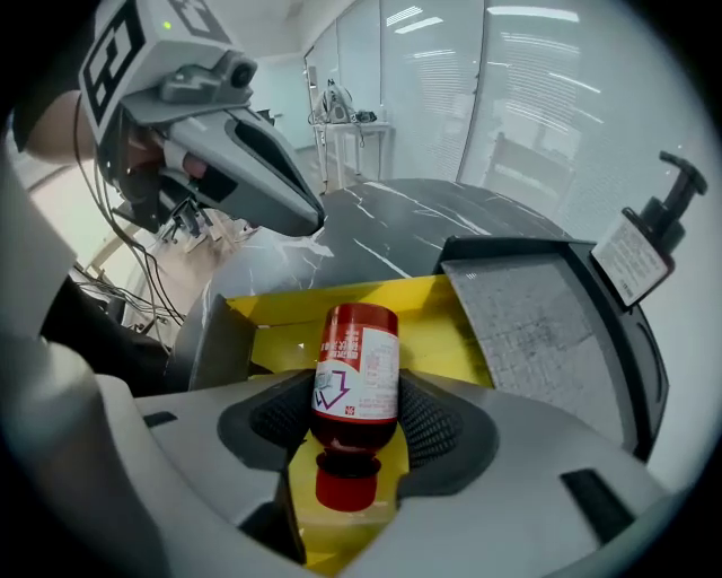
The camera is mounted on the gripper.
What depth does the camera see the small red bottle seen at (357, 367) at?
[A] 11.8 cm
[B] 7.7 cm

B

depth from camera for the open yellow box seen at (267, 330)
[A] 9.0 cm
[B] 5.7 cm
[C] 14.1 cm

C

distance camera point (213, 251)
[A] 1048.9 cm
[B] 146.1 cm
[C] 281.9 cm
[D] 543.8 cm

B

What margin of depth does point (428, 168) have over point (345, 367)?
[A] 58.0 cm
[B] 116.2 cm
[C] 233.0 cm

B

